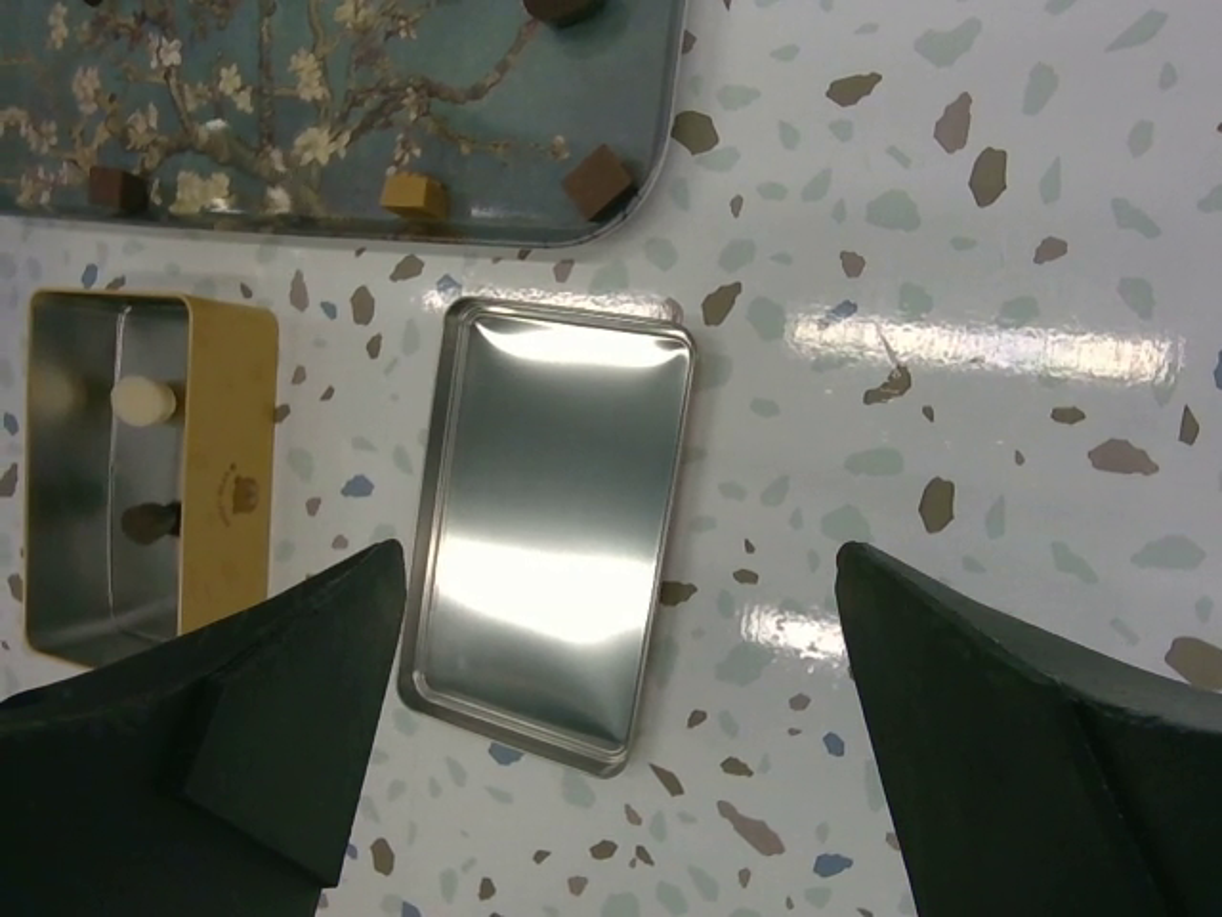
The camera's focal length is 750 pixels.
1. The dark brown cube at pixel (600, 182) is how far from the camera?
29.5 centimeters
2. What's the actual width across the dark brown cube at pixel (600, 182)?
2.4 centimeters
